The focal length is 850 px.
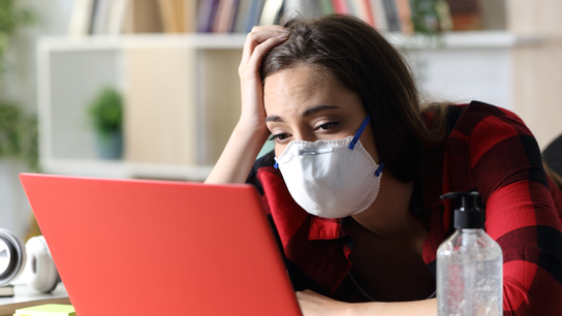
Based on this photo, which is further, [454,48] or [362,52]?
[454,48]

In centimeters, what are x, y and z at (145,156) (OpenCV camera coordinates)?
(-54, -1, 338)

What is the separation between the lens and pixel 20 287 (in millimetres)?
1455

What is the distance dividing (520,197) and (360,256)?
330 mm

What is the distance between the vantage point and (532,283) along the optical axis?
101 centimetres

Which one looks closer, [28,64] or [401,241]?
[401,241]

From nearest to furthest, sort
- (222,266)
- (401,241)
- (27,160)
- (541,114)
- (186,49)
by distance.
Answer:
(222,266) < (401,241) < (541,114) < (186,49) < (27,160)

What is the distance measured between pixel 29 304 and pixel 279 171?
444 millimetres

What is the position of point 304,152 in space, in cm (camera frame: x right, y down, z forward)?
(3, -1, 118)

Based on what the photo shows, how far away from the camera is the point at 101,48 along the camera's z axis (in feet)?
11.5

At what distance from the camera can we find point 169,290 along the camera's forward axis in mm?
844

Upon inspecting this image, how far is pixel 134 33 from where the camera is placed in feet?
11.1

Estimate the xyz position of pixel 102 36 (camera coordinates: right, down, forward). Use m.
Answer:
(-0.74, -0.50, 3.50)

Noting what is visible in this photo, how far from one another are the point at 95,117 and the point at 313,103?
8.53 ft

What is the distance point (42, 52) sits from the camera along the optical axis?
3.68 metres

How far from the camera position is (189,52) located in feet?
10.7

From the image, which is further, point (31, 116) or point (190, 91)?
point (31, 116)

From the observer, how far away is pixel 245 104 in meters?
1.33

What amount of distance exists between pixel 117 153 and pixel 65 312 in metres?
2.56

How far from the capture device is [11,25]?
3913mm

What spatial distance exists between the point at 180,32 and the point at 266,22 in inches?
15.6

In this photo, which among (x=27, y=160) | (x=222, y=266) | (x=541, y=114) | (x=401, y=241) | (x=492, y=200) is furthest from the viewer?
(x=27, y=160)

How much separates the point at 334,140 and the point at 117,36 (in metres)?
2.39
